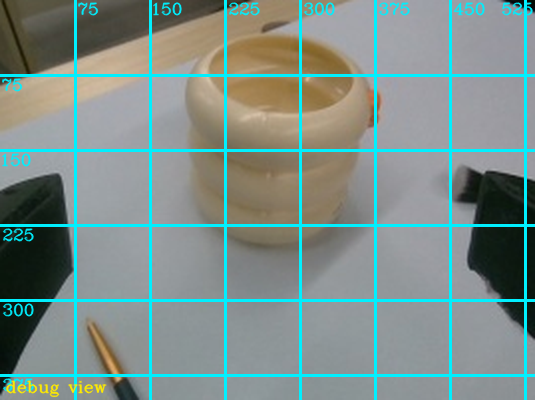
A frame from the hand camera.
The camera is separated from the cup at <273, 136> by 20.6 centimetres.
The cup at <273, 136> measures 10.0 centimetres across.
